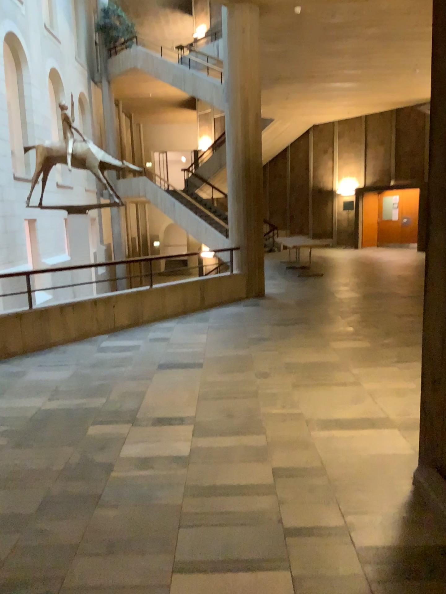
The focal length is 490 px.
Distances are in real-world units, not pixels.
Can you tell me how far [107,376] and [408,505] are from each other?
3.00 meters

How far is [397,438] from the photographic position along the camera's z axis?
3242 millimetres

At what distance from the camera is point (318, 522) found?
2406 mm

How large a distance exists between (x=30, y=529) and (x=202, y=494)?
0.87m

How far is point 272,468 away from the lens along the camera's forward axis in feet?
9.55

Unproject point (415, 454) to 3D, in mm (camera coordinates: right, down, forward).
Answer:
(1147, 955, 2957)

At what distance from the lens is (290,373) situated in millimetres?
4602

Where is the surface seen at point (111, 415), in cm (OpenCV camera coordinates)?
(-85, 91, 376)

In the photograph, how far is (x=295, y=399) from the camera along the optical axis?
13.1ft

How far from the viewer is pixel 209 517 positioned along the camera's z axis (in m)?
2.46

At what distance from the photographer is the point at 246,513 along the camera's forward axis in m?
2.49

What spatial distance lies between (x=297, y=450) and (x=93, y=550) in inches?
54.5

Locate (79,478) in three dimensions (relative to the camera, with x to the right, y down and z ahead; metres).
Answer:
(-0.85, 1.07, 2.88)

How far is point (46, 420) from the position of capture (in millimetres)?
3707

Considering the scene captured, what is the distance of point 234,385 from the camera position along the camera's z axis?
434 centimetres

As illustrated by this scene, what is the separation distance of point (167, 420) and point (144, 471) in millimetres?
720
